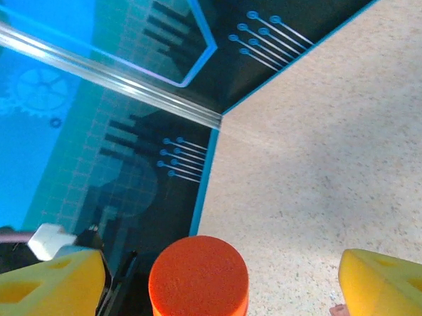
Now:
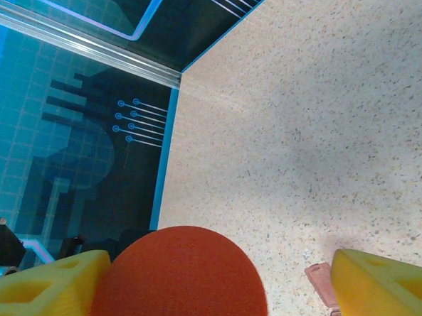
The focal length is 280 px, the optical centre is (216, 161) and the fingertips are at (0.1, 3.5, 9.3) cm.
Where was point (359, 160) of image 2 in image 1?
[383, 210]
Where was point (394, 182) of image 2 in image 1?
[415, 234]
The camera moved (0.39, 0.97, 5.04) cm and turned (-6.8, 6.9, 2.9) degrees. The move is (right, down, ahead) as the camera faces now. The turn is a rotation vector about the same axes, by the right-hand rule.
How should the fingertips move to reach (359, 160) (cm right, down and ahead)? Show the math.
In image 1: (383, 210)
Lens distortion: small
With the camera's turn undone = (383, 210) rotated by (6.8, -6.9, -2.9) degrees = (340, 167)
Shift in x = 340 - 359 = -19 px
Pixels from centre = 340 - 216 = 124 px
Depth = (focal length × move right - pixels from centre × move ahead) / shift = (280 × 0.39 - 124 × 5.04) / (-19) = (109.2 - 624.96) / (-19) = -515.76 / (-19) = 27.1 cm
Right of the camera = (x - centre x) × depth / focal length = (359 - 216) × 27.1 / 280 = 13.8 cm
Down from the camera = (y - centre y) × depth / focal length = (160 - 161) × 27.1 / 280 = -0.1 cm
From the fingertips = (right, down, depth) - fingertips = (13.8, -0.1, 27.1) - (0.1, 3.5, 9.3) = (13.7, -3.6, 17.8) cm
Between the fingers? no
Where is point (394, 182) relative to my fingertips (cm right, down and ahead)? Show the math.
In image 1: (415, 234)
Lens distortion: small
With the camera's turn undone = (415, 234) rotated by (6.8, -6.9, -2.9) degrees = (367, 187)
Shift in x = 367 - 394 = -27 px
Pixels from centre = 367 - 216 = 151 px
Depth = (focal length × move right - pixels from centre × move ahead) / shift = (280 × 0.39 - 151 × 5.04) / (-27) = (109.2 - 761.04) / (-27) = -651.84 / (-27) = 24.1 cm
Right of the camera ≈ 15.5 cm
Down from the camera ≈ 1.9 cm
From the fingertips = (right, down, depth) - fingertips = (15.5, 1.9, 24.1) - (0.1, 3.5, 9.3) = (15.4, -1.6, 14.8) cm
Between the fingers? no
